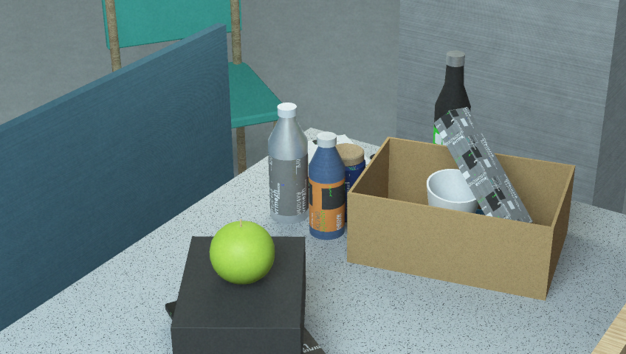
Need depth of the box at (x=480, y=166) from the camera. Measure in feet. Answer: 5.0
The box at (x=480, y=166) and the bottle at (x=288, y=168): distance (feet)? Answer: 1.0
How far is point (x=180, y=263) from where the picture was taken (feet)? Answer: 5.2
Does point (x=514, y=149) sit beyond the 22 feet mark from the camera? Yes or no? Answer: no
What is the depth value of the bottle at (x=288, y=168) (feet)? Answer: 5.4
